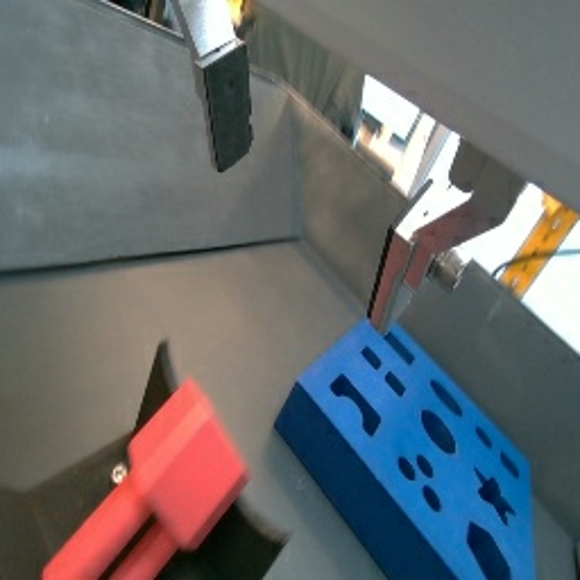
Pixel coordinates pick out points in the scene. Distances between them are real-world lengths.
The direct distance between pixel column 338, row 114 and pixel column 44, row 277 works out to 1.088 m.
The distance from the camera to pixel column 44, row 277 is 0.314 m.
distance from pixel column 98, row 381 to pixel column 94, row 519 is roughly 0.127 m
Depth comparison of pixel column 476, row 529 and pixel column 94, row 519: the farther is pixel column 476, row 529.
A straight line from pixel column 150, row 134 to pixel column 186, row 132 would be 0.056 m long.
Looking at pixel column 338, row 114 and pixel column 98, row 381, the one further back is pixel column 338, row 114.
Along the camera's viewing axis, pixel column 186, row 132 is 0.455 m out.
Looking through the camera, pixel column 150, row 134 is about 0.411 m away.
